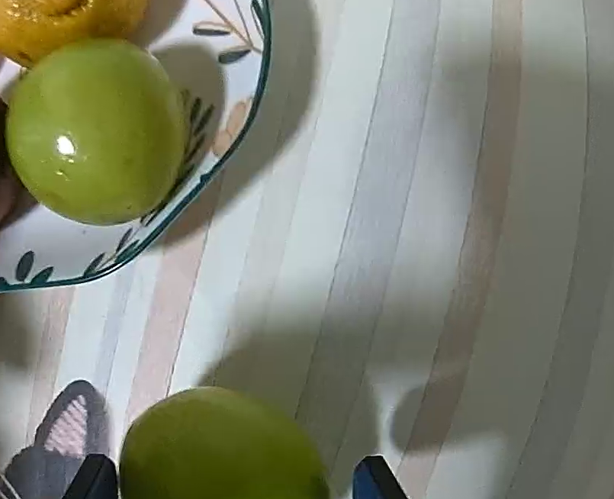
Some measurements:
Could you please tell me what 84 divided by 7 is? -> It is 12.
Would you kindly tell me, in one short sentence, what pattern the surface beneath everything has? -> It has long stripes in pale, muted colours such as white, grey and pinkish beige.
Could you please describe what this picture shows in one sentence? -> A round green fruit sits between the dark tips of a gripper over a striped cloth, near a white plate with a leafy border that holds another green fruit and part of an orange-yellow one.
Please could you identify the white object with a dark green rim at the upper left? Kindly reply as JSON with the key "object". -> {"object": "plate"}
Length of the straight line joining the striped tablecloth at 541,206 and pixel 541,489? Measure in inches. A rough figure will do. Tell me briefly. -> About 4 inches.
